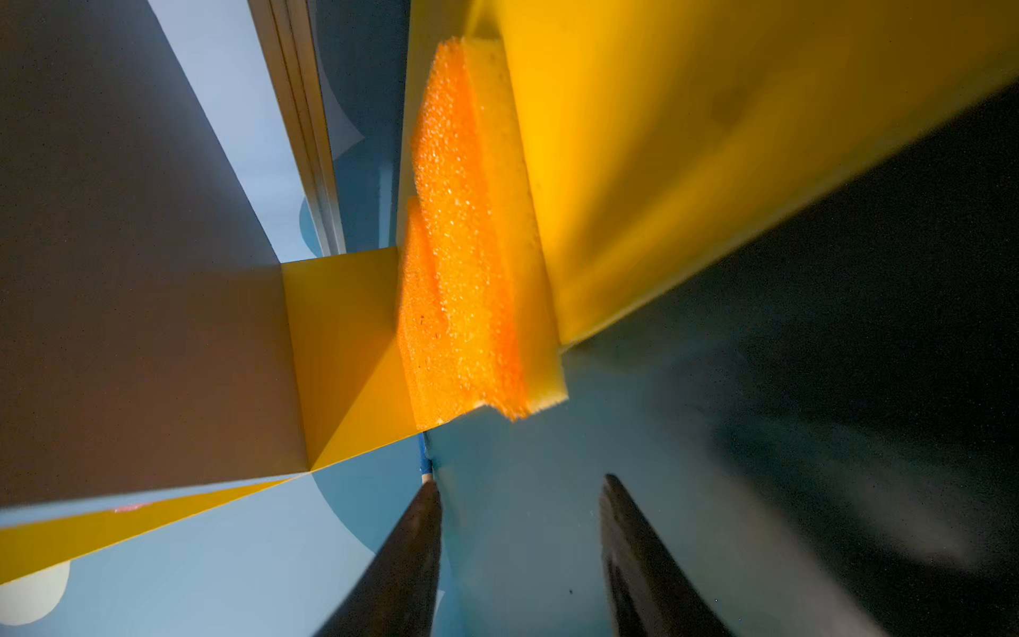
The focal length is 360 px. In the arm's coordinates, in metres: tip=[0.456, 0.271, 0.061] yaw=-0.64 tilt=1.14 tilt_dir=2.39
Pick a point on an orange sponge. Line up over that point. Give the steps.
Orange sponge: at (479, 337)
Spot straight below the gripper: (638, 440)
Gap right in the picture ~ -0.049 m
Gap up in the picture ~ 0.019 m
Picture right, in the arm's axes = (cos(yaw), sin(yaw)) = (cos(-0.64), sin(-0.64)) = (0.802, -0.597)
Picture up, in the arm's axes = (-sin(yaw), cos(yaw)) = (0.597, 0.802)
Move = gap right * picture right + gap up * picture up = -0.049 * (0.802, -0.597) + 0.019 * (0.597, 0.802) = (-0.028, 0.044) m
New position = tip + move = (0.456, 0.271) + (-0.028, 0.044) = (0.428, 0.315) m
Length of the move = sqrt((-0.028)**2 + 0.044**2) = 0.052 m
Lined up to begin with (within 0.02 m)? 0.052 >= 0.02, so no
